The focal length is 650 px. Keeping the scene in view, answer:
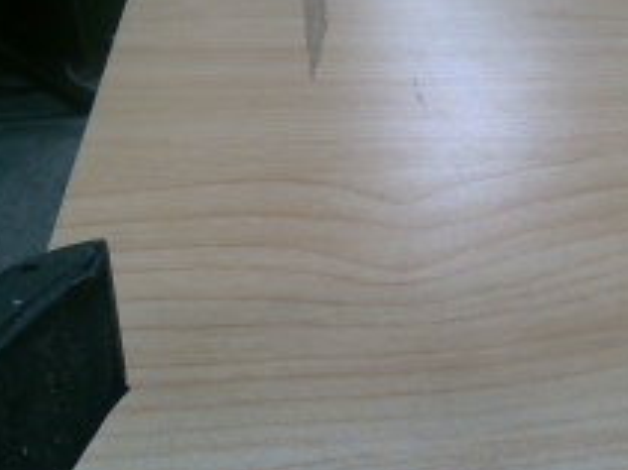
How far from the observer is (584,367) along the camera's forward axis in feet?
0.45

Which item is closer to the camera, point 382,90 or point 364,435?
point 364,435

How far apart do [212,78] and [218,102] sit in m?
0.01

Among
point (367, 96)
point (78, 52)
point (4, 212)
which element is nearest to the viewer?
point (367, 96)

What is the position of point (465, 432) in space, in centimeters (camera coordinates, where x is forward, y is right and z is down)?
(12.7, 3.1, 4.0)

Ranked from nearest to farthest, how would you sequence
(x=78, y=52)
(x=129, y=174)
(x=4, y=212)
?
(x=129, y=174) < (x=4, y=212) < (x=78, y=52)

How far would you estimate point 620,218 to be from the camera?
0.552ft

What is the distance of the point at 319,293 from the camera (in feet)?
0.51

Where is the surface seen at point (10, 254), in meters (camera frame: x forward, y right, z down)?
(1.191, -0.536, 0.035)

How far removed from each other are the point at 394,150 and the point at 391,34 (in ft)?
0.23

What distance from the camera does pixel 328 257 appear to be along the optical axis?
0.533ft

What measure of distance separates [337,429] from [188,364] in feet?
0.12

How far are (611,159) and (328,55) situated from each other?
4.08 inches

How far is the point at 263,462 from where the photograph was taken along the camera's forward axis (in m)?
0.12

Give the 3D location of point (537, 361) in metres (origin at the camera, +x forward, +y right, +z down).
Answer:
(0.138, 0.049, 0.028)

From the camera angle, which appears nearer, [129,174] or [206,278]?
[206,278]

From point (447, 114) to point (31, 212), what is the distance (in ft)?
3.97

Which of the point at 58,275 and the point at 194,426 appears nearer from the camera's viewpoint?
the point at 58,275

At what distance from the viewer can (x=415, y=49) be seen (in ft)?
0.77

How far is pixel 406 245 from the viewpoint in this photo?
16.4cm

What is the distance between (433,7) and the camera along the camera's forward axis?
256mm

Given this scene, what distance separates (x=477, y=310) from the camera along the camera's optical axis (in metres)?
0.15

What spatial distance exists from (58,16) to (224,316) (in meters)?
1.31
